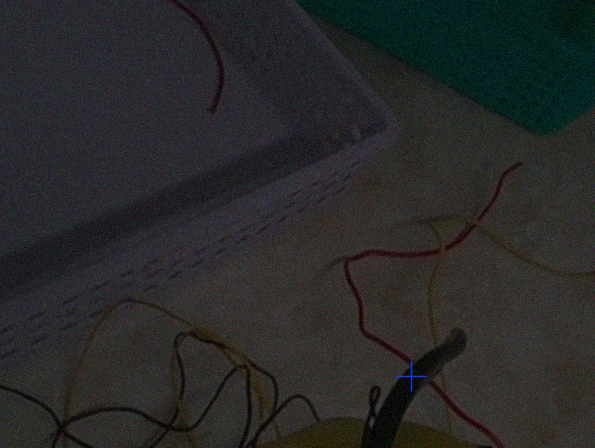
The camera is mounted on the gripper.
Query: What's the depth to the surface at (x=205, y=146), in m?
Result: The distance from the camera to the surface at (x=205, y=146) is 0.492 meters.
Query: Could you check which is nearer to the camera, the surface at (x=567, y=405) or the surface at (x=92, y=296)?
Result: Of the surface at (x=567, y=405) and the surface at (x=92, y=296), the lower depth value goes to the surface at (x=92, y=296).
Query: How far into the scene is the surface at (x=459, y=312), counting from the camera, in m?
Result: The distance between the lens and the surface at (x=459, y=312) is 0.468 meters.
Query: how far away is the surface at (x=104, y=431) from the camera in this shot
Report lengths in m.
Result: Looking through the camera, the surface at (x=104, y=431) is about 0.384 meters away.
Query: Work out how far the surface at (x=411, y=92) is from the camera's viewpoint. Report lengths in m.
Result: The camera is separated from the surface at (x=411, y=92) by 0.568 meters.
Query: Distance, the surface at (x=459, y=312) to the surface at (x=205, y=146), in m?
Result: The segment joining the surface at (x=459, y=312) and the surface at (x=205, y=146) has a length of 0.192 meters.
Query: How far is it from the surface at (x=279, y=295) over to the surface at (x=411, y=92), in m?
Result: Straight-line distance, the surface at (x=279, y=295) to the surface at (x=411, y=92): 0.209 meters.
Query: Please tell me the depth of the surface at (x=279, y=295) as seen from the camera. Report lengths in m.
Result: The depth of the surface at (x=279, y=295) is 0.448 meters.
